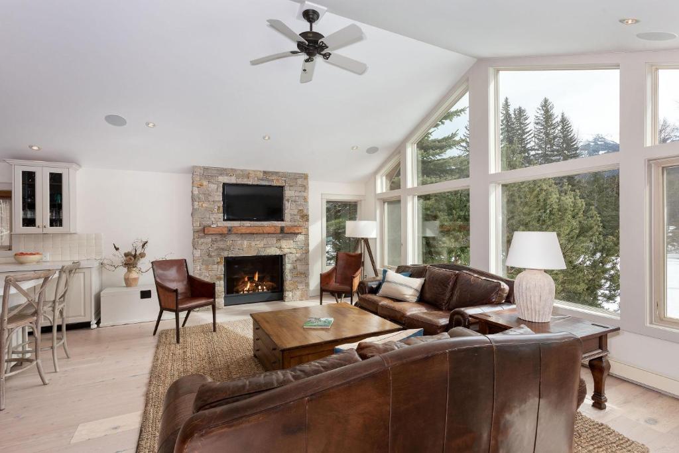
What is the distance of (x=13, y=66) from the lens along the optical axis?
3.34m

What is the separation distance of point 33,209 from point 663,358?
7147mm

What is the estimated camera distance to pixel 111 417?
254 cm

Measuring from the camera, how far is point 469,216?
15.7 ft

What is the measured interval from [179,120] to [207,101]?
560 mm

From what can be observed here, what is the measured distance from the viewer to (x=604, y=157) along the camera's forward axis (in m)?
3.26

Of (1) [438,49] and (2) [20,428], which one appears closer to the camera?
(2) [20,428]

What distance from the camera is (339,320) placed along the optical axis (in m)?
3.41

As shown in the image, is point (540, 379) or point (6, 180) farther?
point (6, 180)

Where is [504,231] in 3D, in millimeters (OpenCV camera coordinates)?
(2088, 59, 4375)

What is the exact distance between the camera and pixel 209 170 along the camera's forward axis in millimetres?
5695

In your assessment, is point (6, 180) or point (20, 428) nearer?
point (20, 428)

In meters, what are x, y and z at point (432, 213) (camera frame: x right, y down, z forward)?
(1.50, -0.21, 5.59)

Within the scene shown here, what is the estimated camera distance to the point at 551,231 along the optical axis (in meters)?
3.85

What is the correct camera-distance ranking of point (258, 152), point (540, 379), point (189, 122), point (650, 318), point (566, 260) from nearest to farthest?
point (540, 379), point (650, 318), point (566, 260), point (189, 122), point (258, 152)

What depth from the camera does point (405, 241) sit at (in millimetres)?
6090

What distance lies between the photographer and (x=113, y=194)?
5316 mm

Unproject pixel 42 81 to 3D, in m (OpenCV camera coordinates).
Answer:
(-3.06, -1.49, 3.57)

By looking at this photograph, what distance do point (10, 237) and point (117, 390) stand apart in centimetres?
345

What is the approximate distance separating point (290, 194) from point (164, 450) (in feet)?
17.3

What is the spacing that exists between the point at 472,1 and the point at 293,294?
16.8 feet

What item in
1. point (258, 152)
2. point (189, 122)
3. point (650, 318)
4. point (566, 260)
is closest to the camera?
point (650, 318)

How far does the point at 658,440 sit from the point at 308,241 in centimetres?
516
